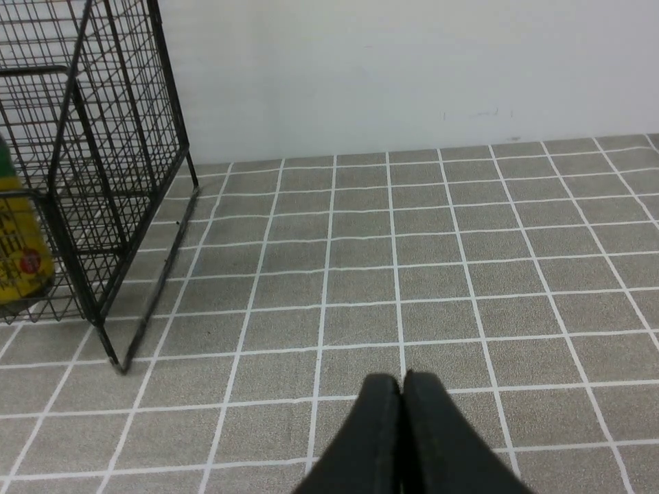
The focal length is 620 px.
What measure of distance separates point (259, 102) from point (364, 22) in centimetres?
11.4

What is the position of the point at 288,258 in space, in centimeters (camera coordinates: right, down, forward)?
(-2.9, 0.8, 44.2)

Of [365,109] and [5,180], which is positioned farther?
[365,109]

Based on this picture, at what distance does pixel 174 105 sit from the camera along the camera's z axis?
1.729 feet

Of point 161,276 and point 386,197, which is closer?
point 161,276

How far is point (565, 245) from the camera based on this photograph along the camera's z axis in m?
0.417

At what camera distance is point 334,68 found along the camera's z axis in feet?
1.764

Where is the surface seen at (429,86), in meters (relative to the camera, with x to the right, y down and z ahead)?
(0.087, -0.141, 0.543)

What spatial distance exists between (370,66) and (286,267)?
0.207 metres

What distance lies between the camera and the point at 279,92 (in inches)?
21.71

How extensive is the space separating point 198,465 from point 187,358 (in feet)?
0.259

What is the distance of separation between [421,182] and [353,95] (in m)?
0.102

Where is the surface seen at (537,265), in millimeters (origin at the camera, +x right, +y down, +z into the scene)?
(136, 12, 400)

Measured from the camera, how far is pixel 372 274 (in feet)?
1.359

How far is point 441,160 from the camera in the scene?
547 mm

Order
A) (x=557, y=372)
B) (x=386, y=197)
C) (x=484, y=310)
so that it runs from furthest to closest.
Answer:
1. (x=386, y=197)
2. (x=484, y=310)
3. (x=557, y=372)

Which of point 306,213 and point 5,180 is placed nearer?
point 5,180

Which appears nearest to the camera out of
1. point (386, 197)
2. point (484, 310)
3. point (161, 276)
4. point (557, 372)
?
point (557, 372)

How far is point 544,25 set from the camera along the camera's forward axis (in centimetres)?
51.2

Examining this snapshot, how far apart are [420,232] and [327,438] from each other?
19.2 centimetres

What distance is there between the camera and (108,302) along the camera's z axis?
14.50 inches

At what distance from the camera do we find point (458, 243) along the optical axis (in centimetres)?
43.1

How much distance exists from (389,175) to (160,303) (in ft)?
0.730
